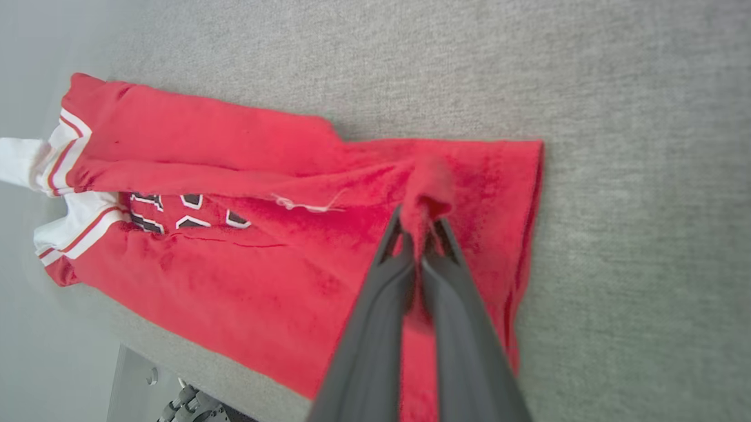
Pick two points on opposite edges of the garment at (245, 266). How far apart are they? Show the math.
True size ≈ 13.6 cm
Edges: (232, 360), (269, 110)
Apparent size = √((269 − 232)² + (360 − 110)²) = 253 px
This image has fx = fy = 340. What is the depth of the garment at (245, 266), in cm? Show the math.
Distance from the camera = focal length × true size / apparent size = 340 × 13.6 / 253 = 18.3 cm
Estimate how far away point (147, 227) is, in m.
0.236
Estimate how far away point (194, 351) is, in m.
0.220
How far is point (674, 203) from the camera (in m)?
0.100
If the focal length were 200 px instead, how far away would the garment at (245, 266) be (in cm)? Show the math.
Distance from the camera = focal length × true size / apparent size = 200 × 13.6 / 253 = 10.8 cm
